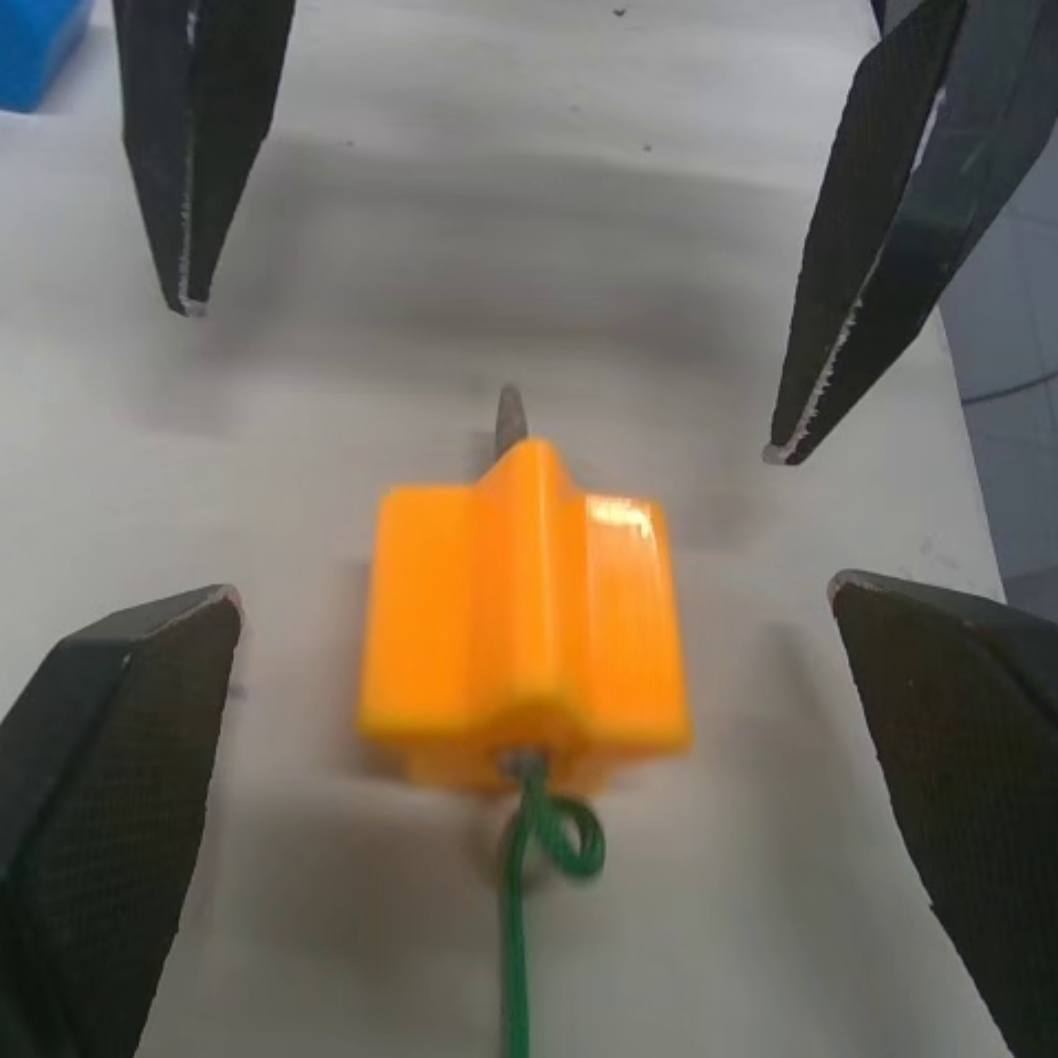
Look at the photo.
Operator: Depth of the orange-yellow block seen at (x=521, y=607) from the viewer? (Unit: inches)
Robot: Approximately 3.2 inches.
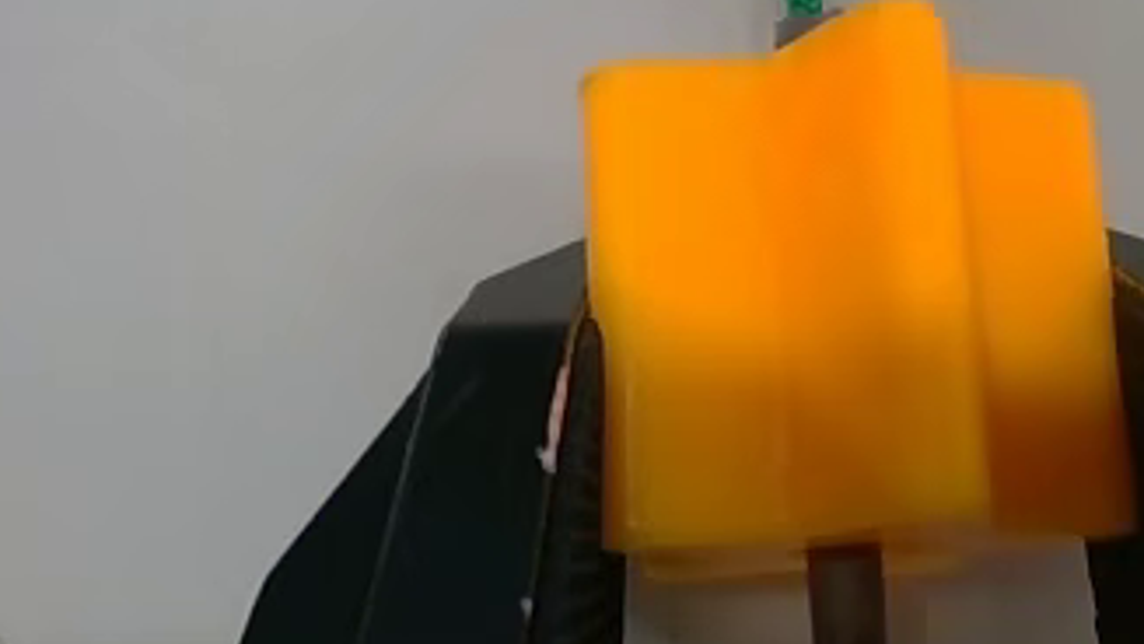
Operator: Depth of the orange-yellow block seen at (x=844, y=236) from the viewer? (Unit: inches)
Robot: Approximately 3.1 inches.
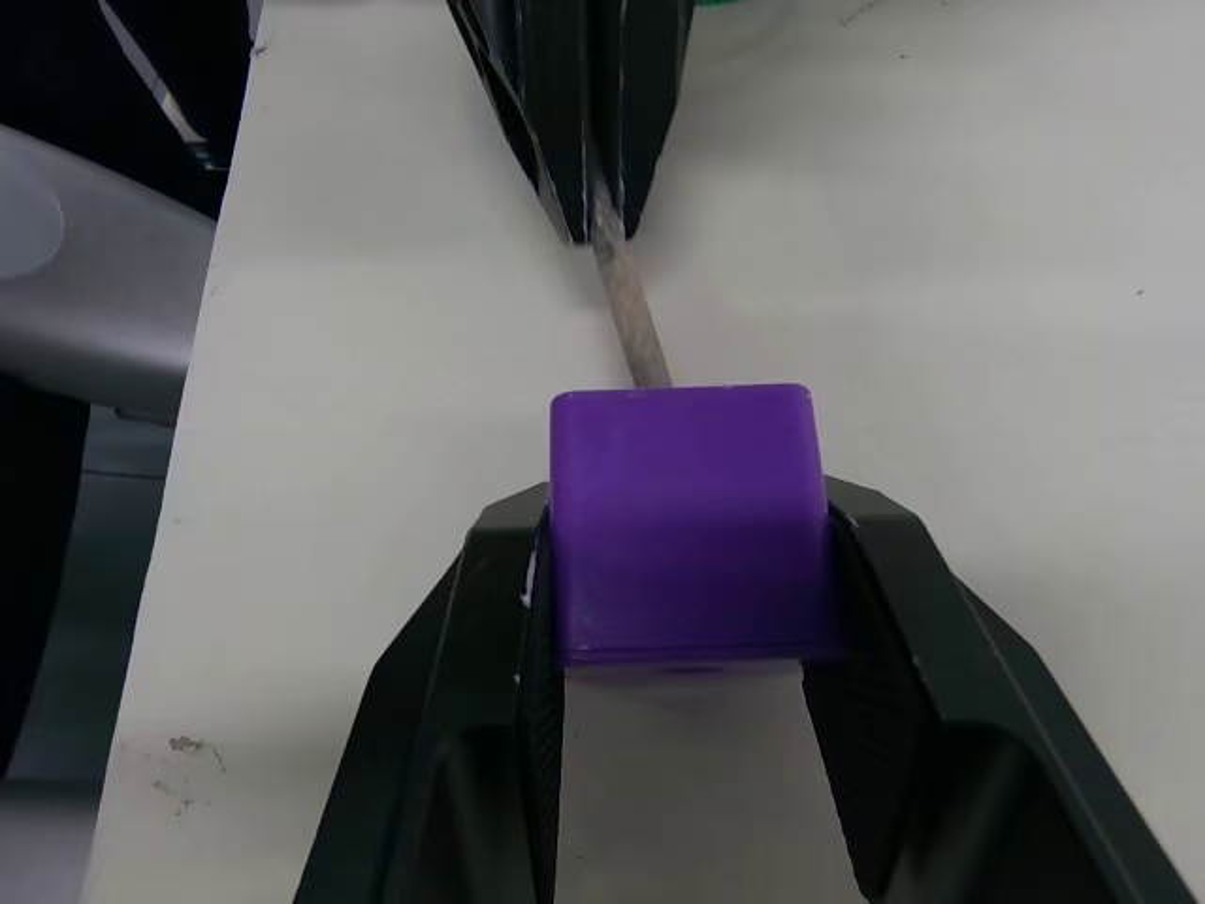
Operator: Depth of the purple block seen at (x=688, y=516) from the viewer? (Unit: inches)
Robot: Approximately 3.0 inches.
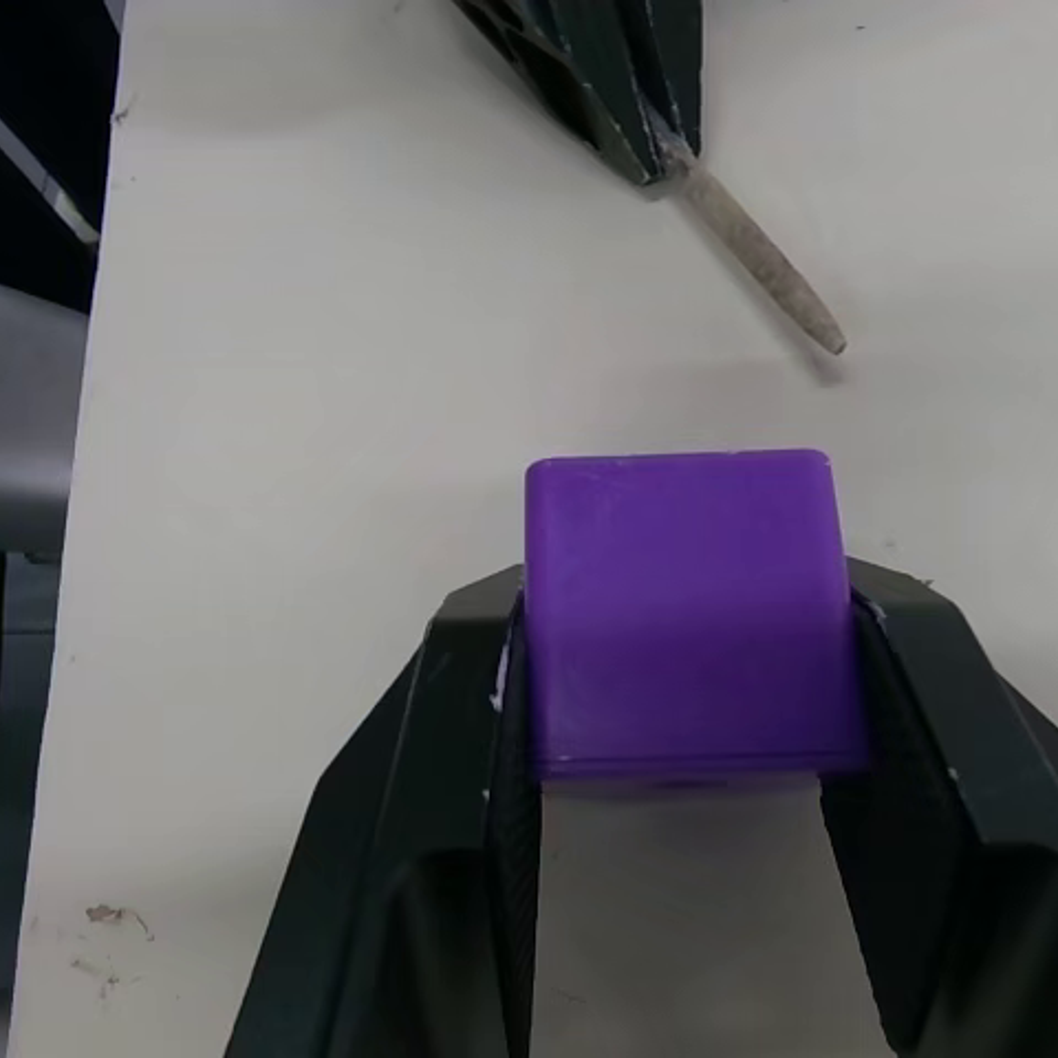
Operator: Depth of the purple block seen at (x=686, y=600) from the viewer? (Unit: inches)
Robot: Approximately 3.0 inches.
